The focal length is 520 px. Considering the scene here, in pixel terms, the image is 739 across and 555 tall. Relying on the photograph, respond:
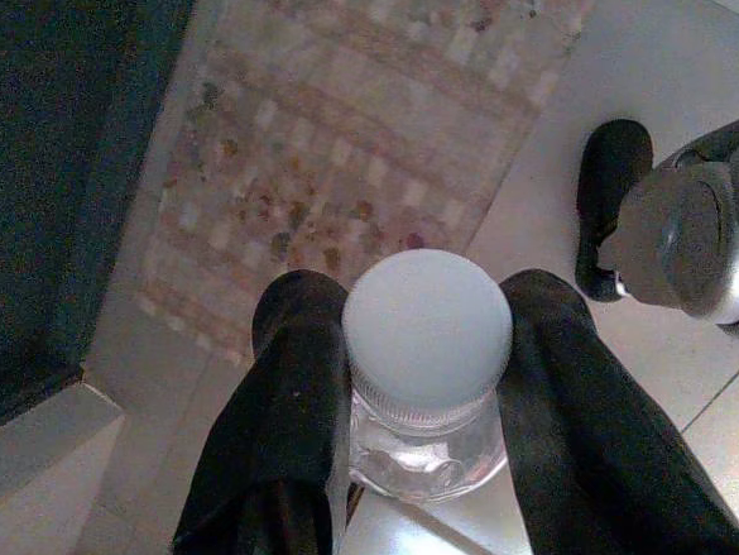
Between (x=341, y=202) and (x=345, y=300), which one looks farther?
(x=341, y=202)

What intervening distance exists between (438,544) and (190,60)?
0.750 meters

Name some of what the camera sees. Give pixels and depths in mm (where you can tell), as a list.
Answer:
- patterned rug (354, 133): 623 mm
- clear bottle (427, 445)

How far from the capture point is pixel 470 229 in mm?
618

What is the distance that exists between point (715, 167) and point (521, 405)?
0.740ft

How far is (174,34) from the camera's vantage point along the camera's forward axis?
0.631 metres

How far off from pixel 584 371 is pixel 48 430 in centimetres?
90.1

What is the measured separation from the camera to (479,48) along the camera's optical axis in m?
0.561

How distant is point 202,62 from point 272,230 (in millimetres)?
227

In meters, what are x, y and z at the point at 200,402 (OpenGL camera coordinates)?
(-0.262, -0.194, -0.808)

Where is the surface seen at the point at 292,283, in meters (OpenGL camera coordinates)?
(-0.014, -0.001, -0.095)

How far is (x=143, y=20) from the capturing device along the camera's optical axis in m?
0.616

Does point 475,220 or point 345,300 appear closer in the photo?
point 345,300

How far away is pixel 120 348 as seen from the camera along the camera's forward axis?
0.817m

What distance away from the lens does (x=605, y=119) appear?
21.57 inches

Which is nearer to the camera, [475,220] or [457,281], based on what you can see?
[457,281]

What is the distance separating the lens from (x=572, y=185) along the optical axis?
57.5 centimetres

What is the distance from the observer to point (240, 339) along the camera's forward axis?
0.752 m
